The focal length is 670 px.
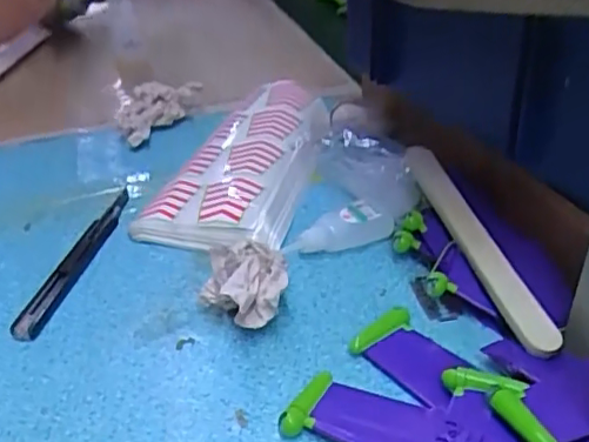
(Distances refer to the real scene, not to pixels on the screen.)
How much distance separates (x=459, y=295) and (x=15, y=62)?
20.52 inches

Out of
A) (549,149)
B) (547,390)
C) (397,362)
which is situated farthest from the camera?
(549,149)

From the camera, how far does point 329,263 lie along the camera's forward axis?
1.451ft

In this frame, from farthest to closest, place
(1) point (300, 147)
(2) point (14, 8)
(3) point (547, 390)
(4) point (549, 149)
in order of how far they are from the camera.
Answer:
(2) point (14, 8) → (1) point (300, 147) → (4) point (549, 149) → (3) point (547, 390)

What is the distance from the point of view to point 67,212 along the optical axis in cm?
49.6

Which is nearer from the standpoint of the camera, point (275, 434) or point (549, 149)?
point (275, 434)

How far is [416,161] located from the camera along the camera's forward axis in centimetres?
47.3

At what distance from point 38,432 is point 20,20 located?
0.47 meters

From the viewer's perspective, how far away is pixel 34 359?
14.56 inches

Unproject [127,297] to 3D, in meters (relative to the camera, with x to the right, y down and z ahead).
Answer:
(-0.103, 0.048, 0.415)

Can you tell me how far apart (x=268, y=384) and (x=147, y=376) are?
0.215 ft

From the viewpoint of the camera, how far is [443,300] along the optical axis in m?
0.40

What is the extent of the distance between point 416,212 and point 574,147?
10.1 centimetres

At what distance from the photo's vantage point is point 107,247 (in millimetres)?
449

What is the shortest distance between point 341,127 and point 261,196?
10.9cm

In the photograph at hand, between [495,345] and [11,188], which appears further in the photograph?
[11,188]

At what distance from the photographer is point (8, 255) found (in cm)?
44.8

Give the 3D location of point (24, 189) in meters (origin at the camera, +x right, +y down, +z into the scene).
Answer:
(-0.219, -0.025, 0.543)

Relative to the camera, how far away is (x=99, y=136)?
0.60 m

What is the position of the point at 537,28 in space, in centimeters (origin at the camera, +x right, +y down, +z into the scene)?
(12.9, -10.2, 35.5)

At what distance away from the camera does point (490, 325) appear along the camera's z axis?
38.6 centimetres

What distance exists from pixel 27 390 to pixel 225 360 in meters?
0.10

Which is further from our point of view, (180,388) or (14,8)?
(14,8)
